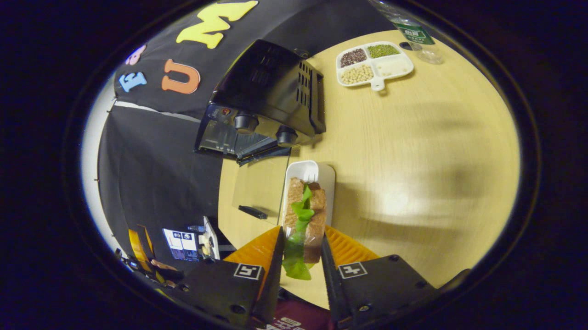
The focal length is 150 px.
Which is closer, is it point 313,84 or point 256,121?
point 256,121

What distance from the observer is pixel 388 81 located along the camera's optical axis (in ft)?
0.54

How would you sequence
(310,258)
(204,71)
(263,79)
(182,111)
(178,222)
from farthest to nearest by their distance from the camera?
(178,222) → (182,111) → (204,71) → (263,79) → (310,258)

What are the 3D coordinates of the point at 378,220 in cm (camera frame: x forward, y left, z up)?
(15.4, -10.4, -7.5)

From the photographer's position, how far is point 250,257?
0.08m

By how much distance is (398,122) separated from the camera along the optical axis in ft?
0.51

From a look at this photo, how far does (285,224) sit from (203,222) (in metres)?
1.33

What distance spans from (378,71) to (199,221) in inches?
59.13

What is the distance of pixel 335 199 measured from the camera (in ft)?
0.71

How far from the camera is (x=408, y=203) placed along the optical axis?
0.429 feet

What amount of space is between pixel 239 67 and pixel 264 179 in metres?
0.31

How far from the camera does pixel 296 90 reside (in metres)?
0.23

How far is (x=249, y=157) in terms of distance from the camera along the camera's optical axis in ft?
1.44

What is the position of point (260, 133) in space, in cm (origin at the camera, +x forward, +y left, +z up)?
(22.9, 5.6, 6.4)

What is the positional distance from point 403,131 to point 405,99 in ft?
0.20

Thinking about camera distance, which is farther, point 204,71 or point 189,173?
point 189,173

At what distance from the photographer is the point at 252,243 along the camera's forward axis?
10.3 cm

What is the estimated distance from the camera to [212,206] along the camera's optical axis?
3.653 ft

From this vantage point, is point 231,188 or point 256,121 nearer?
point 256,121

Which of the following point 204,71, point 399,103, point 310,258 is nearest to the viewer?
point 310,258

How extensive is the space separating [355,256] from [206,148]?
50.2 centimetres

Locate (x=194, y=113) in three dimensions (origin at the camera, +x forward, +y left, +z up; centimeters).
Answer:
(72.7, 65.0, 39.8)

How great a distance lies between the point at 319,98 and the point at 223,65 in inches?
21.46
